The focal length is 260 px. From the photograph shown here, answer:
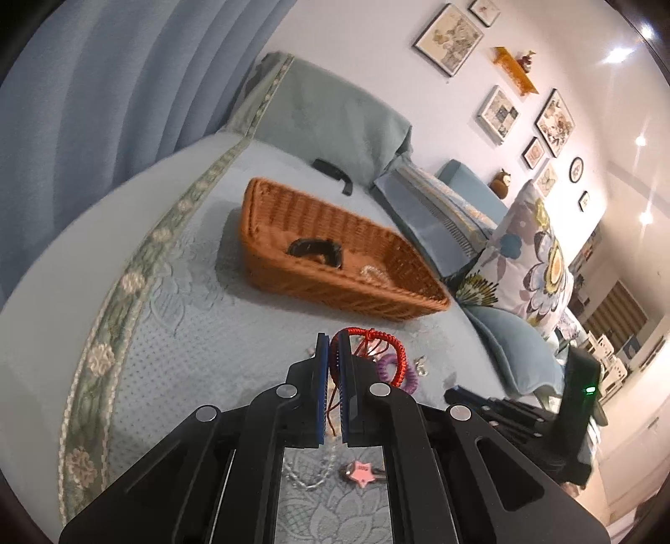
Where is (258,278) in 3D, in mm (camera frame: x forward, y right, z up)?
(247, -76, -2)

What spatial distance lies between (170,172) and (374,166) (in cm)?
98.4

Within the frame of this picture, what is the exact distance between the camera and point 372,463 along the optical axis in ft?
0.553

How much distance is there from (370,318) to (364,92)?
3.754 ft

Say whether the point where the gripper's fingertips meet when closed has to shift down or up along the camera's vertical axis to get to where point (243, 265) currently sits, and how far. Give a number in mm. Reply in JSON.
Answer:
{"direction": "up", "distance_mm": 47}

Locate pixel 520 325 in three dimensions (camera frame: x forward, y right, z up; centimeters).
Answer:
(50.8, 45.9, -12.2)

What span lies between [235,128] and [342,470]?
1.168m

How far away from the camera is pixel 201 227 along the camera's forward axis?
11.65 inches

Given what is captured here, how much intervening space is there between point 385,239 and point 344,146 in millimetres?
833

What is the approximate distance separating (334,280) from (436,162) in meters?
1.505

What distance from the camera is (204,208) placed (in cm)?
33.0

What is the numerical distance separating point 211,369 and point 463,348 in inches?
15.89

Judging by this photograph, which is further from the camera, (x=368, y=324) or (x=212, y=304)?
(x=368, y=324)

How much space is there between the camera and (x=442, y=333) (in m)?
0.401

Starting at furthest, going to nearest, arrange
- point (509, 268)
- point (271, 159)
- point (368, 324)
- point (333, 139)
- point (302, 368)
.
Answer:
point (333, 139) > point (271, 159) > point (509, 268) > point (368, 324) > point (302, 368)

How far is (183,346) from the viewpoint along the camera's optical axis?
170 mm

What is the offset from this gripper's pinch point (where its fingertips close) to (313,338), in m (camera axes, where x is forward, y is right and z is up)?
(0.120, -0.021, -0.028)

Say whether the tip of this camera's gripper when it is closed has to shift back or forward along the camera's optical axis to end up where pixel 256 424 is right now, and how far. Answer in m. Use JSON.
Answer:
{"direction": "back", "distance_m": 0.069}

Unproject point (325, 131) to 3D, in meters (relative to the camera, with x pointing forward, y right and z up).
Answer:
(1.032, -0.046, 0.653)

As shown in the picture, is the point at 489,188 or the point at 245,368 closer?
the point at 245,368

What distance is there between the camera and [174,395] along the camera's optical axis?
138 millimetres

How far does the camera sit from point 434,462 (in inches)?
1.85

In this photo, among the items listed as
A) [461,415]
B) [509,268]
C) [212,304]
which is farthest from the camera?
[509,268]

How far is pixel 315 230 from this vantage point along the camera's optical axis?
39.1 centimetres

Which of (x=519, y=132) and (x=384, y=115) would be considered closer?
(x=384, y=115)

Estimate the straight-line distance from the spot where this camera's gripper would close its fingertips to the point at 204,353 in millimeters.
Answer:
115

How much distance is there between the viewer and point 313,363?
3.77 inches
